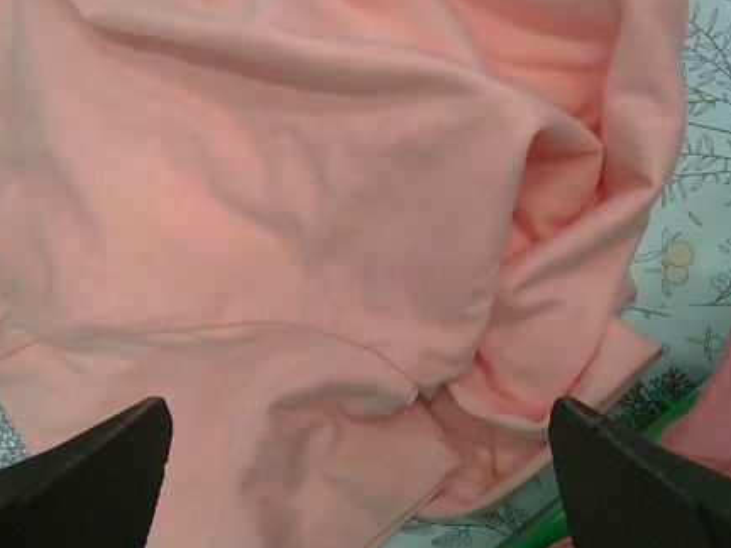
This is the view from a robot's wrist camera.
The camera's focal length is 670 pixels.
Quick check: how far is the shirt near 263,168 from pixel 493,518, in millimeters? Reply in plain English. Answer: A straight line from the shirt near 263,168 to pixel 493,518 would be 168mm long.
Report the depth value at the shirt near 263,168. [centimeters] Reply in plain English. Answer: Seen from the camera, the shirt near 263,168 lies at a depth of 26.0cm.
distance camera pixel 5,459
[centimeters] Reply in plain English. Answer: In camera coordinates, pixel 5,459 has a depth of 31.0cm.
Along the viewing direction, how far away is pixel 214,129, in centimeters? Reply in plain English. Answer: From the viewpoint of this photo, pixel 214,129 is 27.4cm away.
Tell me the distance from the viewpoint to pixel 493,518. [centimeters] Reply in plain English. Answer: The distance from the camera to pixel 493,518 is 26.4cm.
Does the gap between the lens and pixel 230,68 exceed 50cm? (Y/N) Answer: N
